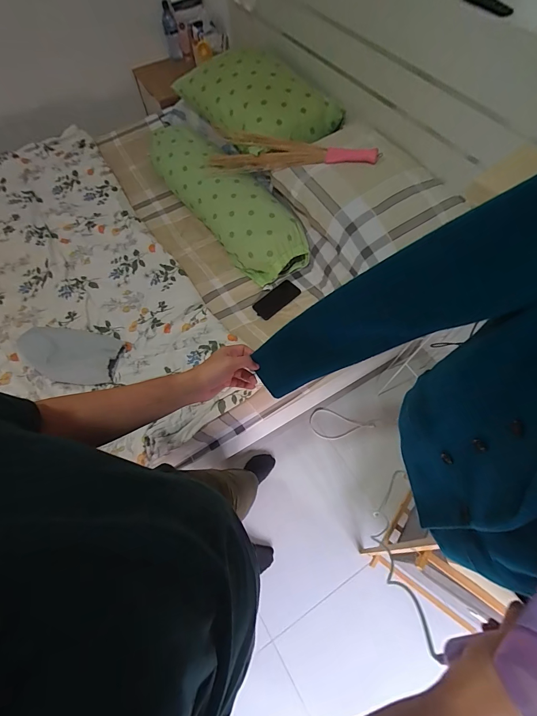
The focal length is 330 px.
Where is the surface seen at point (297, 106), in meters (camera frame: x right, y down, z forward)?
(0.100, -0.882, 1.167)

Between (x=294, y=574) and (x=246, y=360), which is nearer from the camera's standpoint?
(x=246, y=360)

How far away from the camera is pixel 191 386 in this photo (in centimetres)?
56.3

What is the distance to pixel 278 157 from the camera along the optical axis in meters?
1.140

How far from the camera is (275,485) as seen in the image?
144.6cm

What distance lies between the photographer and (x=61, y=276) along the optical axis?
1.176 meters

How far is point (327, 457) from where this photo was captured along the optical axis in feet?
4.753

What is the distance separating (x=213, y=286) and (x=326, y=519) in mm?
1027

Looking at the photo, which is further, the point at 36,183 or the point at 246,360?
the point at 36,183

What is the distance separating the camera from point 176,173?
131.0 cm

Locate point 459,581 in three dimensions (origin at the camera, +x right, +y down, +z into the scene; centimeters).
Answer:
(47.0, 55.0, 82.0)

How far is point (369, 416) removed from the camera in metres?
1.526

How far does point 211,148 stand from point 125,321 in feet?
2.524

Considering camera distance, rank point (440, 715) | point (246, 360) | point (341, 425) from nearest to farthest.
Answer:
point (440, 715), point (246, 360), point (341, 425)

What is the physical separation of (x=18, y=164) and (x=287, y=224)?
1246mm

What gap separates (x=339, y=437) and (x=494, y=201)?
1.244 meters

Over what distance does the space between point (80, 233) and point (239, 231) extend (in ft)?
2.105

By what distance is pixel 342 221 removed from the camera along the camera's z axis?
1.017 metres

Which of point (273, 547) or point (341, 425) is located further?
point (341, 425)

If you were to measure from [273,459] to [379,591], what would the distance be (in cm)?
59.5

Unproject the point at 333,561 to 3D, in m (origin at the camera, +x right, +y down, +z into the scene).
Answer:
(0.248, 0.777, 1.274)

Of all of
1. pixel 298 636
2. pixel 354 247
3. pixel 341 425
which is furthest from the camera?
pixel 341 425

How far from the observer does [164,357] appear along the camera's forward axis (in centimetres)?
102.0
